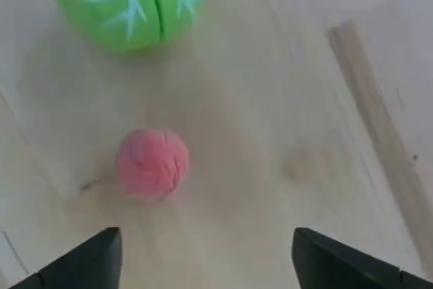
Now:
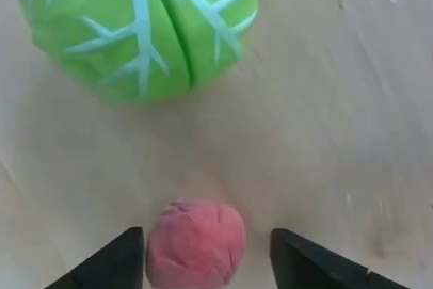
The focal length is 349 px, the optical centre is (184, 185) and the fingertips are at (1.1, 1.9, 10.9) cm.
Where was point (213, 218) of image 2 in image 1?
[162, 139]
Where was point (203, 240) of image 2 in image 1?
[156, 151]
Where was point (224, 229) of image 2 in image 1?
[170, 147]
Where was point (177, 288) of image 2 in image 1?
[139, 185]
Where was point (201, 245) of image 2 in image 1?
[154, 154]
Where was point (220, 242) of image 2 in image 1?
[168, 154]
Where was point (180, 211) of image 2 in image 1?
[140, 133]
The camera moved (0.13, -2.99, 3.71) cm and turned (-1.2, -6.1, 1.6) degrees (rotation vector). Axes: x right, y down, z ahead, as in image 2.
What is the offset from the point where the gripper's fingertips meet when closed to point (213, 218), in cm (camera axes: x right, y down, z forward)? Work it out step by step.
In image 1: (162, 139)
Lens distortion: small
Without the rotation = (162, 139) rotated by (1.2, 6.1, -1.6) degrees = (198, 132)
Disparity in y = 132 − 218 = -86 px
Pixels from centre = 132 − 185 = -53 px
Depth = (focal length × move down − pixels from centre × move ahead) / disparity = (349 × (-2.99) − (-53) × 3.71) / (-86) = (-1043.51 − (-196.63)) / (-86) = -846.88 / (-86) = 9.8 cm
Right of the camera = (x − centre x) × depth / focal length = (213 − 184) × 9.8 / 349 = 0.8 cm
Down from the camera = (y − centre y) × depth / focal length = (218 − 185) × 9.8 / 349 = 0.9 cm
Offset = (right, down, depth) − fingertips = (0.8, 0.9, 9.8) − (1.1, 1.9, 10.9) = (-0.3, -1.0, -1.1) cm
Would closing now pinch that exact spot? maybe
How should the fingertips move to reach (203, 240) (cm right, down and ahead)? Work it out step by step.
In image 1: (156, 151)
Lens distortion: small
Without the rotation = (156, 151) rotated by (1.2, 6.1, -1.6) degrees = (192, 144)
Disparity in y = 144 − 240 = -96 px
Pixels from centre = 144 − 185 = -41 px
Depth = (focal length × move down − pixels from centre × move ahead) / disparity = (349 × (-2.99) − (-41) × 3.71) / (-96) = (-1043.51 − (-152.11)) / (-96) = -891.4 / (-96) = 9.3 cm
Right of the camera = (x − centre x) × depth / focal length = (203 − 184) × 9.3 / 349 = 0.5 cm
Down from the camera = (y − centre y) × depth / focal length = (240 − 185) × 9.3 / 349 = 1.5 cm
Offset = (right, down, depth) − fingertips = (0.5, 1.5, 9.3) − (1.1, 1.9, 10.9) = (-0.6, -0.4, -1.6) cm
Would closing now pinch that exact spot? yes
